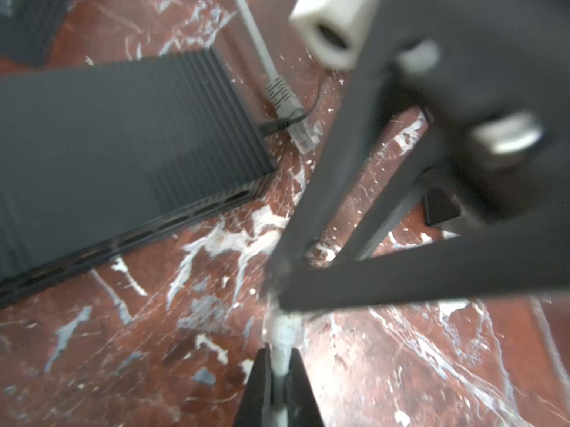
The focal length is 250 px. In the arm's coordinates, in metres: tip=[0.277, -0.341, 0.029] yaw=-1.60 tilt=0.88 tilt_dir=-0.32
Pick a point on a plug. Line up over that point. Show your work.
Plug: at (281, 326)
Going straight down, the gripper lands at: (261, 358)
Offset right in the image ≈ -0.004 m
Offset up in the image ≈ 0.013 m
Image right, in the arm's axes = (cos(yaw), sin(yaw)) = (cos(-1.60), sin(-1.60)) = (-0.029, -1.000)
Image up, in the arm's axes = (-sin(yaw), cos(yaw)) = (1.000, -0.029)
Move = offset right * image right + offset up * image up = -0.004 * (-0.029, -1.000) + 0.013 * (1.000, -0.029) = (0.013, 0.004) m
Goal = tip + move = (0.277, -0.341) + (0.013, 0.004) = (0.290, -0.337) m
Length of the move = sqrt(0.013^2 + 0.004^2) = 0.014 m
Lined up already (within 0.02 m)? 0.014 < 0.02, so yes
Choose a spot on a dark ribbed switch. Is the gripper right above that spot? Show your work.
Dark ribbed switch: at (79, 153)
Going straight down, the gripper lands at: (261, 358)
Offset right in the image ≈ -0.075 m
Offset up in the image ≈ 0.067 m
Image right, in the arm's axes = (cos(yaw), sin(yaw)) = (cos(-1.60), sin(-1.60)) = (-0.029, -1.000)
Image up, in the arm's axes = (-sin(yaw), cos(yaw)) = (1.000, -0.029)
Move = offset right * image right + offset up * image up = -0.075 * (-0.029, -1.000) + 0.067 * (1.000, -0.029) = (0.069, 0.073) m
Goal = tip + move = (0.277, -0.341) + (0.069, 0.073) = (0.346, -0.268) m
Length of the move = sqrt(0.069^2 + 0.073^2) = 0.100 m
Lined up (within 0.02 m)? 0.100 >= 0.02, so no
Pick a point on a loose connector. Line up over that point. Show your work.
Loose connector: at (304, 134)
Going straight down, the gripper lands at: (261, 358)
Offset right in the image ≈ 0.020 m
Offset up in the image ≈ 0.109 m
Image right, in the arm's axes = (cos(yaw), sin(yaw)) = (cos(-1.60), sin(-1.60)) = (-0.029, -1.000)
Image up, in the arm's axes = (-sin(yaw), cos(yaw)) = (1.000, -0.029)
Move = offset right * image right + offset up * image up = 0.020 * (-0.029, -1.000) + 0.109 * (1.000, -0.029) = (0.108, -0.023) m
Goal = tip + move = (0.277, -0.341) + (0.108, -0.023) = (0.385, -0.364) m
Length of the move = sqrt(0.108^2 + (-0.023)^2) = 0.110 m
Lined up already (within 0.02 m)? 0.110 >= 0.02, so no
